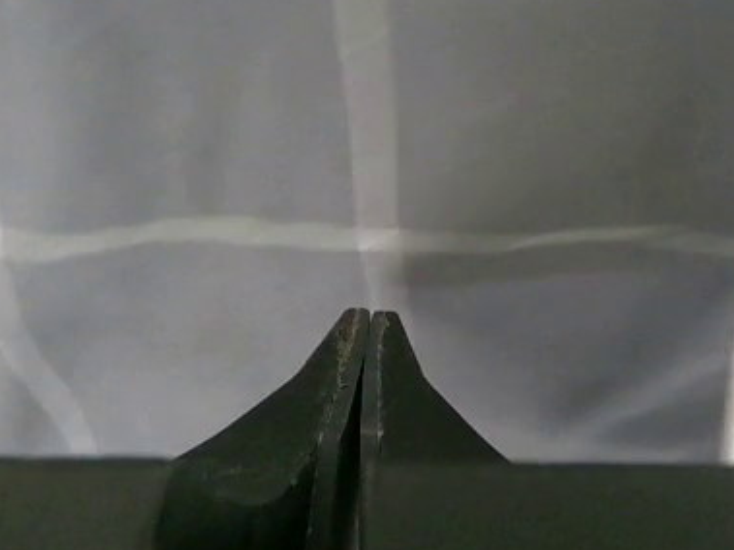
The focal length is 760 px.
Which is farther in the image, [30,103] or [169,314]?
[169,314]

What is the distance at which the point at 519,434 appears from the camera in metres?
0.18

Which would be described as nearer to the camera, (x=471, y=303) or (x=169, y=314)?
(x=471, y=303)

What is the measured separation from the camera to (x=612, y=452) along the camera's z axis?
6.88 inches

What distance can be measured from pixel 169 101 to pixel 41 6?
2.9 centimetres

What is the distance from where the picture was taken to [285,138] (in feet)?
0.49

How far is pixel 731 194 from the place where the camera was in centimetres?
13.3

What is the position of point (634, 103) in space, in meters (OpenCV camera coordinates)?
(0.046, -0.030, 0.128)

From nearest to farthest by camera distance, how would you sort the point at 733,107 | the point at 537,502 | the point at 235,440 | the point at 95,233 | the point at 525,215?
the point at 537,502 < the point at 235,440 < the point at 733,107 < the point at 525,215 < the point at 95,233

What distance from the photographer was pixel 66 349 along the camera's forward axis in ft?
0.65

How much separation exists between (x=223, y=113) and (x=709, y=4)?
89mm

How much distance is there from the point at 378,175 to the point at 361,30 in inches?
1.14

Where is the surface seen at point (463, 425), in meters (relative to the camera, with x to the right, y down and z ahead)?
(0.012, 0.018, 0.092)

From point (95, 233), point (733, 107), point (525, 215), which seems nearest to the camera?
point (733, 107)

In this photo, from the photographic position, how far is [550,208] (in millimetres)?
144

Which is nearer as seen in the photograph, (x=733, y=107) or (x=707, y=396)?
(x=733, y=107)

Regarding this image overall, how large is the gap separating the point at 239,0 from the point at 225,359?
8.8cm

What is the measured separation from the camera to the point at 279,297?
17.2 cm

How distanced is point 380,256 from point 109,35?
68 millimetres

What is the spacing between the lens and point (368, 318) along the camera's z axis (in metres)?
0.14

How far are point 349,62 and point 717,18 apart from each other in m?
0.06

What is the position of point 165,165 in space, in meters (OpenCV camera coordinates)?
(-0.042, -0.023, 0.159)

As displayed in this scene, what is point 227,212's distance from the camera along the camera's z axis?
0.532ft
